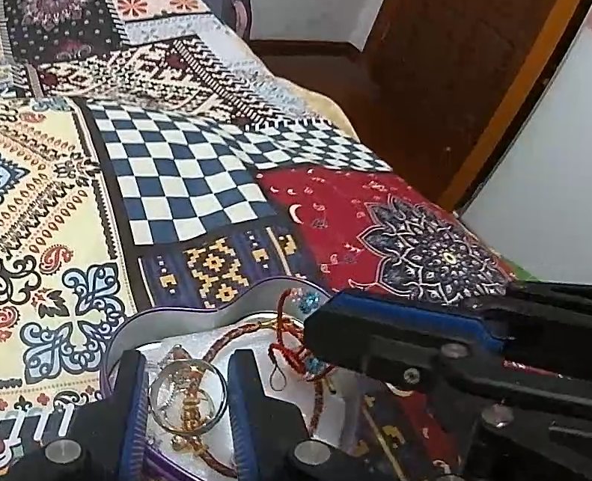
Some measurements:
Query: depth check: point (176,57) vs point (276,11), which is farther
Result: point (276,11)
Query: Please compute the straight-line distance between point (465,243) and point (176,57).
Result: 15.1 in
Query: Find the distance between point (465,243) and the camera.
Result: 12.3 in
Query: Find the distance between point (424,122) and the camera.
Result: 73.4 in
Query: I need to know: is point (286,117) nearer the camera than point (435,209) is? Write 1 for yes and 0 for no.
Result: 0
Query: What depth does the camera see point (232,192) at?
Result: 10.5 in
